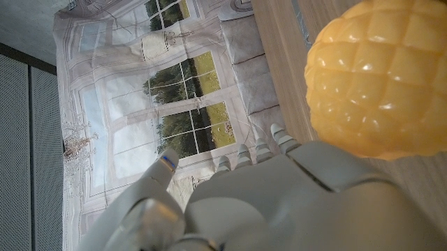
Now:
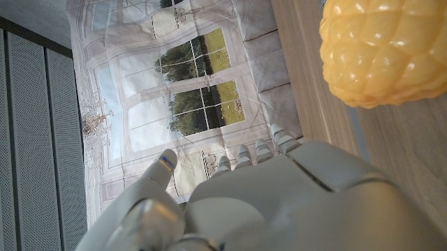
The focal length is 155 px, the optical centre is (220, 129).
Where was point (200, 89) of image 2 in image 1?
[189, 111]
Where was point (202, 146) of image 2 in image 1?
[192, 170]
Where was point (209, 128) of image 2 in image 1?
[198, 152]
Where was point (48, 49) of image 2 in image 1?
[33, 67]
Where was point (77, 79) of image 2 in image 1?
[61, 101]
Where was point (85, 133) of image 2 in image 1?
[66, 157]
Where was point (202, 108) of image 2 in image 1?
[192, 131]
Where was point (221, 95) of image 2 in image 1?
[211, 117]
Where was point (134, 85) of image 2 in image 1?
[121, 107]
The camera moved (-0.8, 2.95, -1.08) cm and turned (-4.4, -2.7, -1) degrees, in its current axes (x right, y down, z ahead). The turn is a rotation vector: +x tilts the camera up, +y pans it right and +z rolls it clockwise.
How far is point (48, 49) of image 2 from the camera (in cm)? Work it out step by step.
Same point in image 1: (33, 67)
Lens distortion: small, but non-square pixels can throw off triangulation
Depth: about 121.4 cm
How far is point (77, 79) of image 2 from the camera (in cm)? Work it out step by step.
Same point in image 1: (61, 101)
Lens distortion: small
With the camera's turn undone = (61, 101) rotated by (4.4, 2.7, 1) degrees = (73, 87)
Disparity in y = 87 - 79 = 8 px, too small to triangulate
Depth: about 68.3 cm
